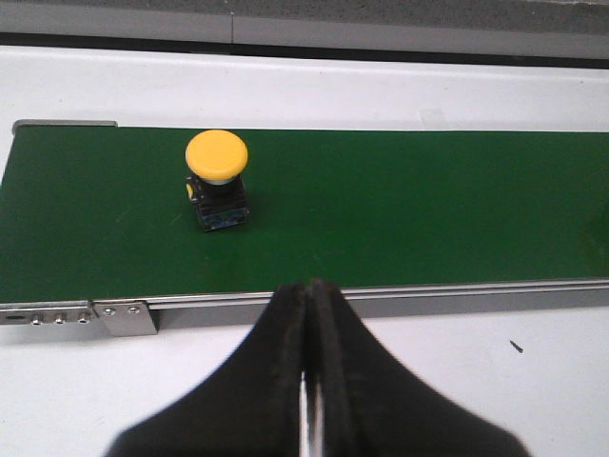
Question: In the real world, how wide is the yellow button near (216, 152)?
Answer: Best guess: 3.7cm.

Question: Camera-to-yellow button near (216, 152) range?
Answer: Around 28.6cm.

